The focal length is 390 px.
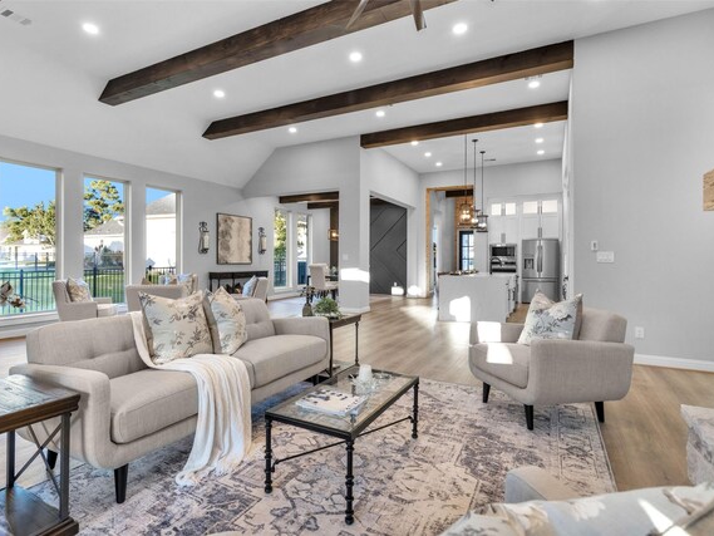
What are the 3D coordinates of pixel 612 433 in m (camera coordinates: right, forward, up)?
(1.71, 2.69, -1.11)

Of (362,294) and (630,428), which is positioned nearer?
(630,428)

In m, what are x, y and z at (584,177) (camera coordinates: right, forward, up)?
(2.60, 4.60, 1.04)

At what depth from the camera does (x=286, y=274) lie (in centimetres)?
1260

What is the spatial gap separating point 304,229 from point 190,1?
983 centimetres

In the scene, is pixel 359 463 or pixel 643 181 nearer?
pixel 359 463

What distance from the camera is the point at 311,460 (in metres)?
2.26

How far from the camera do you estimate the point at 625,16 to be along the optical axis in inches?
165

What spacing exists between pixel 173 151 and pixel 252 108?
6.65 ft

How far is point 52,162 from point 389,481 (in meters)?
7.12

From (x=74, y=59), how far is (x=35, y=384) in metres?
5.15

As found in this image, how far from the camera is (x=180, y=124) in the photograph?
7188 mm

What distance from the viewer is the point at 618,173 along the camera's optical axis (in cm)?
443

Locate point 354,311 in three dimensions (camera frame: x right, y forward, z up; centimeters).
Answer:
(-6, 785, -88)

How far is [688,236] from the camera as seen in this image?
4.17m

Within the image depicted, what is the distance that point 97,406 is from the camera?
1744 millimetres

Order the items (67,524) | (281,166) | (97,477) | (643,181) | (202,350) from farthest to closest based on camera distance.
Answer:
1. (281,166)
2. (643,181)
3. (202,350)
4. (97,477)
5. (67,524)

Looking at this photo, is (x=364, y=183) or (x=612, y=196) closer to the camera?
(x=612, y=196)

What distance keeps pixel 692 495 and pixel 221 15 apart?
496 centimetres

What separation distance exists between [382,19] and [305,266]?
10.2 meters

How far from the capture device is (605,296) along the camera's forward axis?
14.8 ft

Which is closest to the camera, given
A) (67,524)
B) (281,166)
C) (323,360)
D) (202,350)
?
(67,524)

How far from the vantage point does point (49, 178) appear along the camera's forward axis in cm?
633
